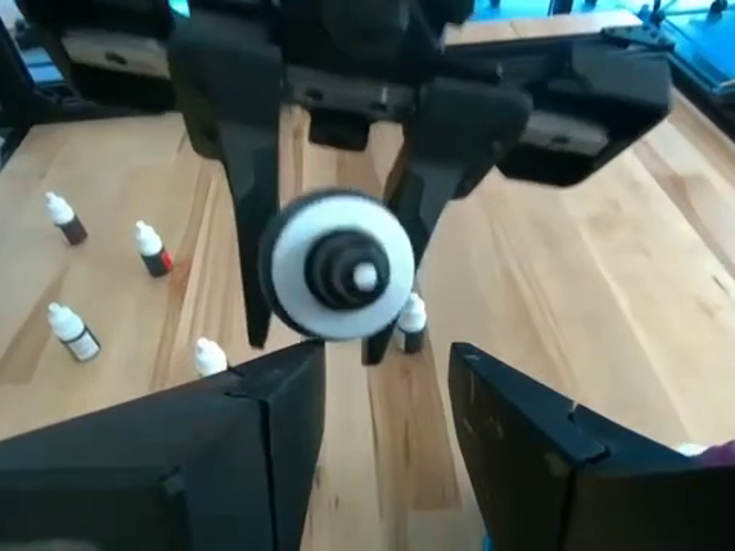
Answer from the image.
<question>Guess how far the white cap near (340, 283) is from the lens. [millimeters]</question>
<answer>89 millimeters</answer>
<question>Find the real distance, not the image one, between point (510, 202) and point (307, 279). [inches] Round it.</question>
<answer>14 inches</answer>
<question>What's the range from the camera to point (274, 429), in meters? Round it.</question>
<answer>0.07 meters</answer>
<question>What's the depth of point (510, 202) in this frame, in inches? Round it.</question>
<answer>17 inches</answer>
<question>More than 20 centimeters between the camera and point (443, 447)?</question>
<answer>Yes</answer>
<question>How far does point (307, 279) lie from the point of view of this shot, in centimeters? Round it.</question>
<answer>9 centimeters</answer>
